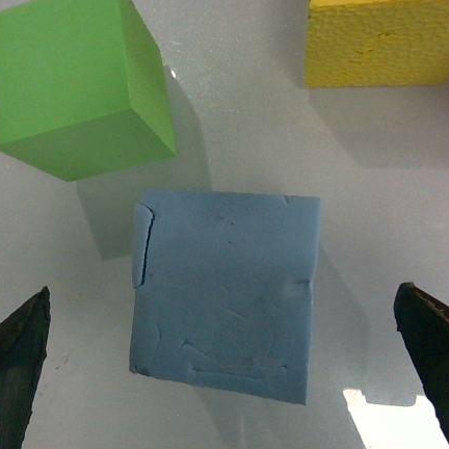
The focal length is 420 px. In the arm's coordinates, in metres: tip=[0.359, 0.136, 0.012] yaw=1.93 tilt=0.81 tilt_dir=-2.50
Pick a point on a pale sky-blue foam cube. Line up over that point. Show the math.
Pale sky-blue foam cube: at (225, 294)
Spot straight below the gripper: (221, 299)
Gap right in the image ≈ 0.002 m
Gap up in the image ≈ 0.002 m
Image right, in the arm's axes = (cos(yaw), sin(yaw)) = (cos(1.93), sin(1.93)) = (-0.352, 0.936)
Image up, in the arm's axes = (-sin(yaw), cos(yaw)) = (-0.936, -0.352)
Move = gap right × image right + gap up × image up = 0.002 × (-0.352, 0.936) + 0.002 × (-0.936, -0.352) = (-0.003, 0.001) m
Goal = tip + move = (0.359, 0.136) + (-0.003, 0.001) = (0.356, 0.137) m
Distance to move = √((-0.003)² + 0.001²) = 0.003 m
Lined up before moving (within 0.02 m)? 0.003 < 0.02, so yes
